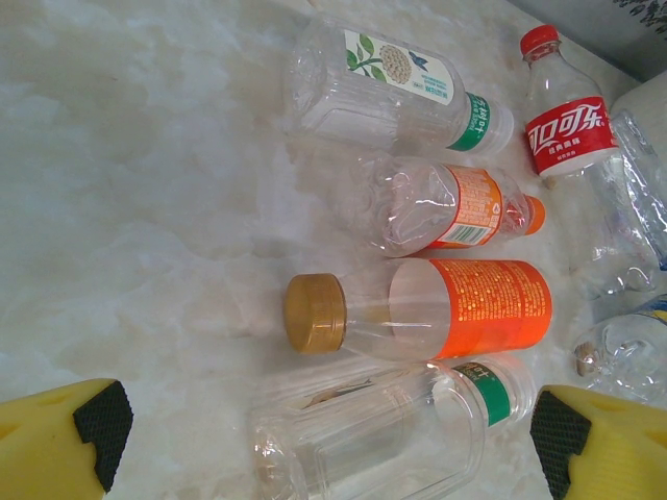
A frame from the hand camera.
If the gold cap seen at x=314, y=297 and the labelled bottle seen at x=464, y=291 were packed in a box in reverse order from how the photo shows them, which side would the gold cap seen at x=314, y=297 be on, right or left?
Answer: Right
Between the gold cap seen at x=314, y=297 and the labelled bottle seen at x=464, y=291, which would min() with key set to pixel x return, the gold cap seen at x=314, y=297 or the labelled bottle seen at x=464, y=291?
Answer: The gold cap
